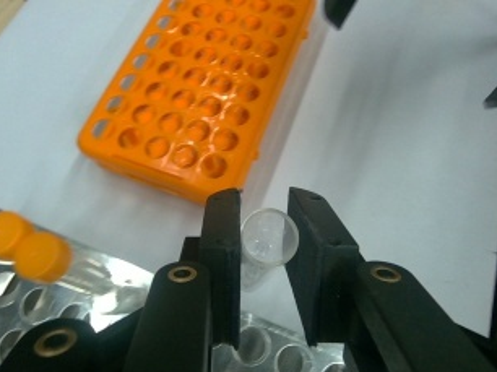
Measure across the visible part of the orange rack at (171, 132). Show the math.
True span ≈ 12.6 cm
Edge pixels: (130, 52), (271, 109)
Span in pixels = √((271 − 130)² + (109 − 52)²) = 152 px
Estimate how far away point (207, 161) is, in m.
0.251
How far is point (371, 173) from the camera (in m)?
0.293
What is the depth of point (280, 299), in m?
0.259
